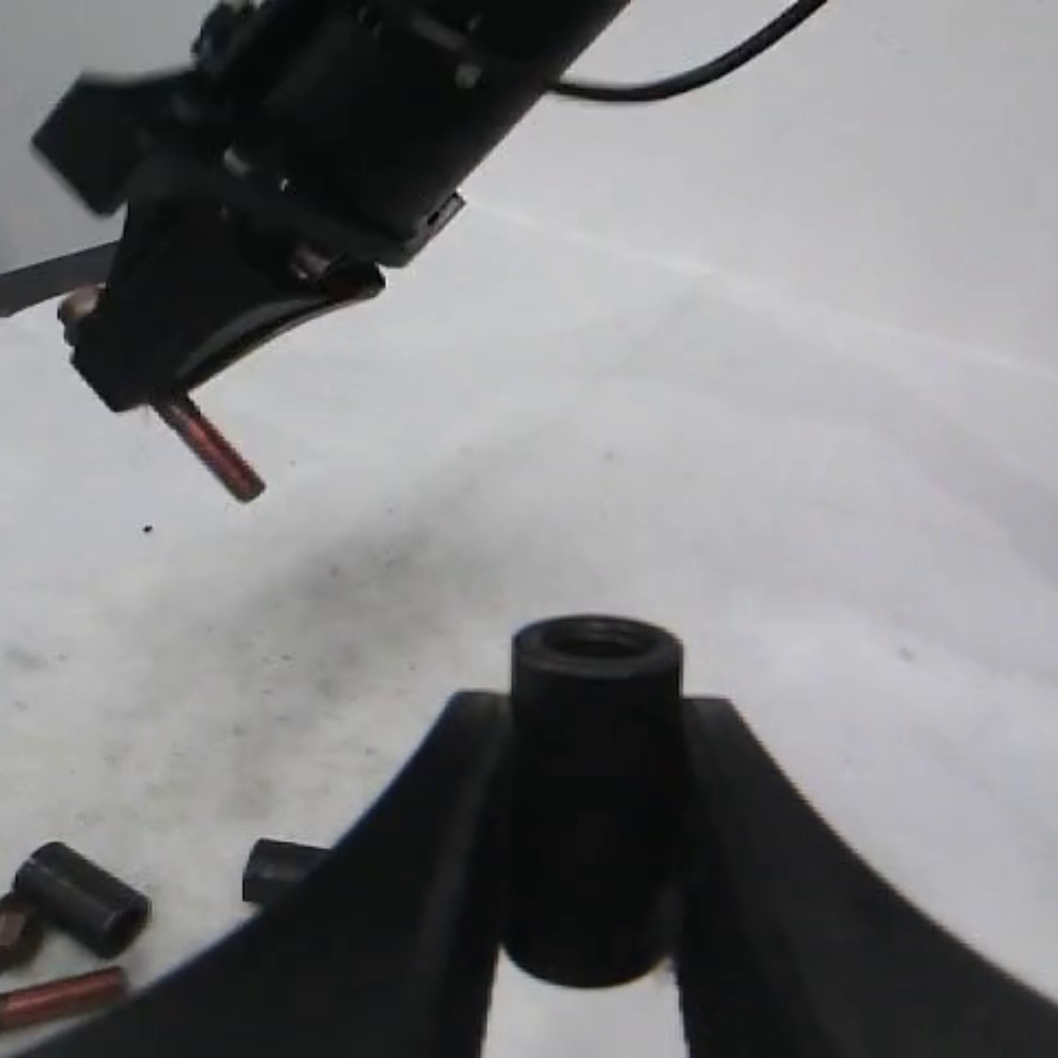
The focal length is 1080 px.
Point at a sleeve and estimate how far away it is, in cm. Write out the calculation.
Location: (596, 847)
Edge pixels: (595, 986), (601, 616)
Apparent size = √((601 - 595)² + (986 - 616)²) = 370 px
Real size ≈ 3.6 cm
Depth = focal length · real size / apparent size = 1080 · 3.6 / 370 = 10.5 cm
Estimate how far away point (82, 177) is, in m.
0.229
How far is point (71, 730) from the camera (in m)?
0.358
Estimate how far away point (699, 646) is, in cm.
43.0
